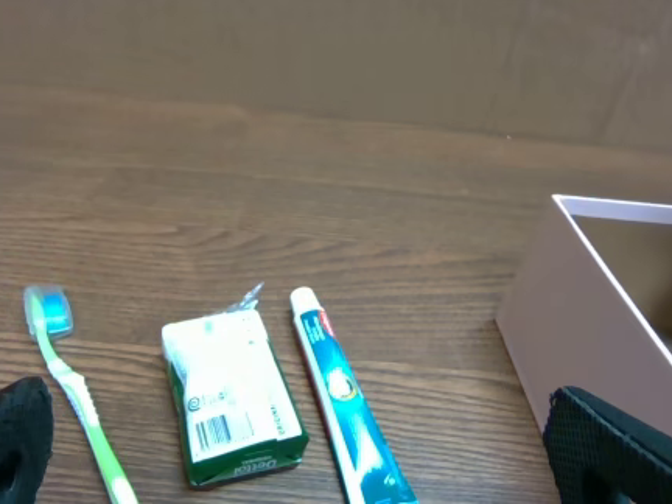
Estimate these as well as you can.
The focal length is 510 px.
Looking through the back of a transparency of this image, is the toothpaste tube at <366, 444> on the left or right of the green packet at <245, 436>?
Left

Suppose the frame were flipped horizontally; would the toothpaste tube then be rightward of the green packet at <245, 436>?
No

